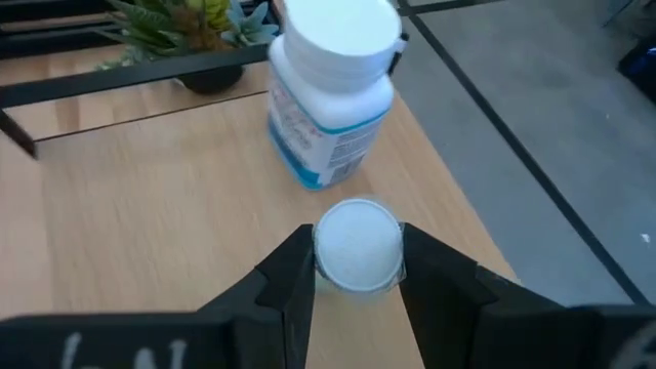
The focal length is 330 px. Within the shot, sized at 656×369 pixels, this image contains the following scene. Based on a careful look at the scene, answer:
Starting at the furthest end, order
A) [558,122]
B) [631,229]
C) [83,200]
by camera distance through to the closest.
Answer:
1. [558,122]
2. [631,229]
3. [83,200]

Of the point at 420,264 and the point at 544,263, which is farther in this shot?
the point at 544,263

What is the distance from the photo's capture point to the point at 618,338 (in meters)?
0.035

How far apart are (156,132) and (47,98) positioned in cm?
4.5

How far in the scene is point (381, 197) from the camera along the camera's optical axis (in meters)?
0.174

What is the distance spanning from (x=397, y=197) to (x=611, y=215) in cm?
187.5

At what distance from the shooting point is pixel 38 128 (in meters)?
0.314

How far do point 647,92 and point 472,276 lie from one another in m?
2.820

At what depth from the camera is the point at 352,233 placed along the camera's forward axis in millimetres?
95

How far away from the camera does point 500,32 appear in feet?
6.673

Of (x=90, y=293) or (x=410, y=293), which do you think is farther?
(x=90, y=293)

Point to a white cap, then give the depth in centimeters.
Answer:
(357, 244), 9.3 centimeters

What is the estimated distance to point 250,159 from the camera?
0.172 metres

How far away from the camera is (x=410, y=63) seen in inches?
68.02

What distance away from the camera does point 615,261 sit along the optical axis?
141.0 cm

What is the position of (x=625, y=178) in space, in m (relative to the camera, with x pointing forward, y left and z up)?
(1.658, -1.515, 0.013)

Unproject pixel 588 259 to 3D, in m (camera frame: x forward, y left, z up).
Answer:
(1.378, -1.104, -0.331)

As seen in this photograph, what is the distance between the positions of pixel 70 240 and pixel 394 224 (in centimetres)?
13.7
